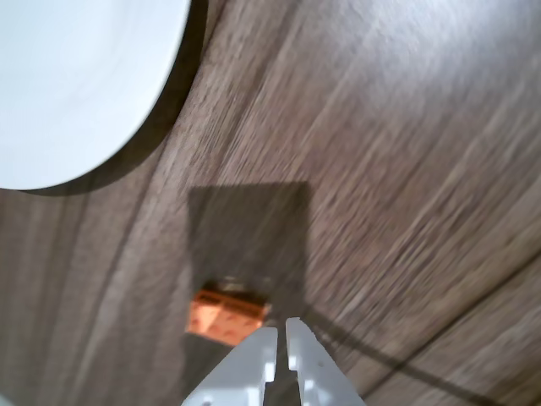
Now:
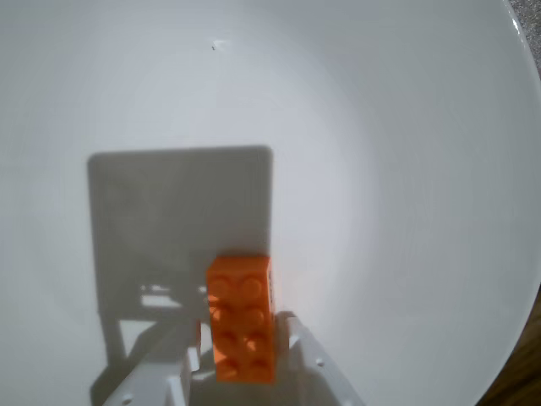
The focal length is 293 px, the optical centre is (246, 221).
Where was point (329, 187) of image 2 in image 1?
out of view
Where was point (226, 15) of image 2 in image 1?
out of view
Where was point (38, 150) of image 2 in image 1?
out of view
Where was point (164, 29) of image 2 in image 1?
out of view
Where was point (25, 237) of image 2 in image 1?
out of view
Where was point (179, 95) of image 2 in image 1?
out of view
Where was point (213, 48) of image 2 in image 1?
out of view
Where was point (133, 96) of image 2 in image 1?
out of view
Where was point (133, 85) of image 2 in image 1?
out of view
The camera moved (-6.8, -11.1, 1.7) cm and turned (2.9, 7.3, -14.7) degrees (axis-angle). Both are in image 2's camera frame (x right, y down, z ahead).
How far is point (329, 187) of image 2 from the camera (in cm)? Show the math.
Match in image 1: out of view, so can't triangulate
Depth by eye ≈ 9.6 cm
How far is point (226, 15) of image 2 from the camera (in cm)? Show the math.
Match in image 1: out of view, so can't triangulate
Depth by eye ≈ 9.3 cm
